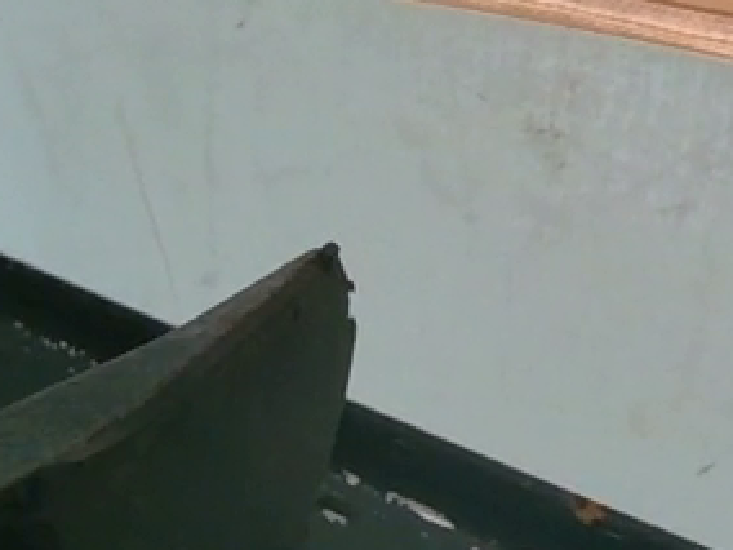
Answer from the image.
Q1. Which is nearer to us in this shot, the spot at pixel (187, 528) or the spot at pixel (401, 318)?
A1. the spot at pixel (187, 528)

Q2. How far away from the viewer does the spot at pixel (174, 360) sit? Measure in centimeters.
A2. 11.3 cm

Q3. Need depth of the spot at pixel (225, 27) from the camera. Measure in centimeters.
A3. 33.4 cm

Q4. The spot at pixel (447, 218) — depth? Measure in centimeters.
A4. 31.5 cm

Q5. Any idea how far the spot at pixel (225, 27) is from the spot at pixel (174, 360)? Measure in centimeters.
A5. 23.5 cm

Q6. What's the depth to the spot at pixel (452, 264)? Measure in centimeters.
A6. 32.1 cm

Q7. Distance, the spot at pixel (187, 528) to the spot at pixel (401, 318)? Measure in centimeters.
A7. 23.3 cm

